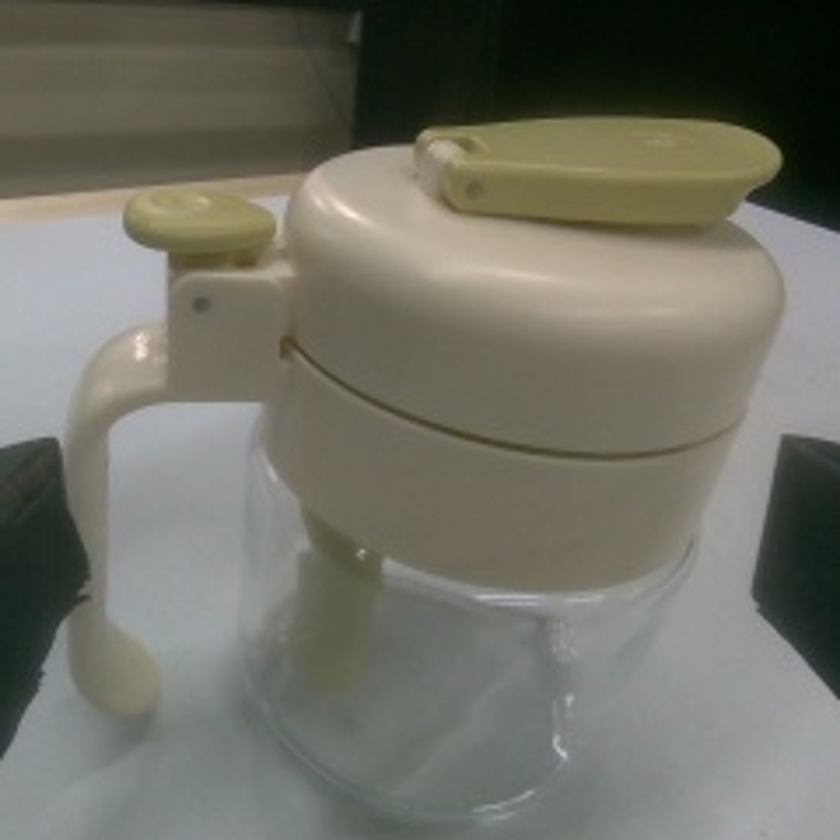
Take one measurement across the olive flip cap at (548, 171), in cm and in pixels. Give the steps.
True size: about 5.2 cm
Endpoints: (421, 171), (778, 171)
Size in pixels = 778 - 421 = 357 px
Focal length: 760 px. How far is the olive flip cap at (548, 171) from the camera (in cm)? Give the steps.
Depth = focal length * true size / size in pixels = 760 * 5.2 / 357 = 11.1 cm
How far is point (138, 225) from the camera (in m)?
0.10
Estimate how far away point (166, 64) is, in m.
1.45
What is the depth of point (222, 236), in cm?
10.7
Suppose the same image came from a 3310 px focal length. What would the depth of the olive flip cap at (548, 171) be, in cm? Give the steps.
Depth = focal length * true size / size in pixels = 3310 * 5.2 / 357 = 48.2 cm
